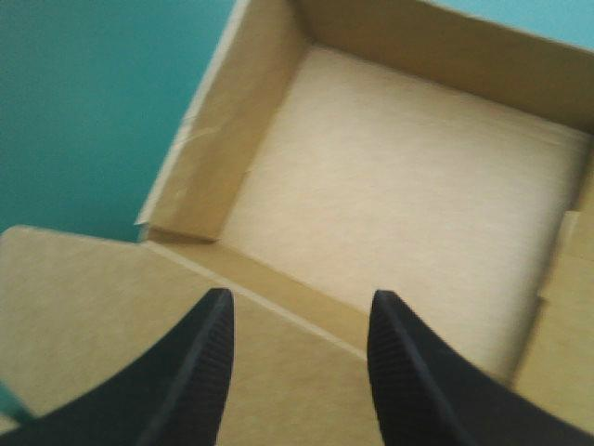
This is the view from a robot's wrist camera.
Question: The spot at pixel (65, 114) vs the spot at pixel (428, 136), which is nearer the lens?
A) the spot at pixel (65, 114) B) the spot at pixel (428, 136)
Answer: B

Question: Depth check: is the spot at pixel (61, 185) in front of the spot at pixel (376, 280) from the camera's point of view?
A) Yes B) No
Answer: B

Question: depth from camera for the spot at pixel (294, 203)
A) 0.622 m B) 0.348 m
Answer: B

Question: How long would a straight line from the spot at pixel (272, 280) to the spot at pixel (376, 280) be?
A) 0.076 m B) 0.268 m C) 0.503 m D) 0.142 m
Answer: A

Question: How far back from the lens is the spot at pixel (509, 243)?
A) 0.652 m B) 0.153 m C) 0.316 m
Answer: C

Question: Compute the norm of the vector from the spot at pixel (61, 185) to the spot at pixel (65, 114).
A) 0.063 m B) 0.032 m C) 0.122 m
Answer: A

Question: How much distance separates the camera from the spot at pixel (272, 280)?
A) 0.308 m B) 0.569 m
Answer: A

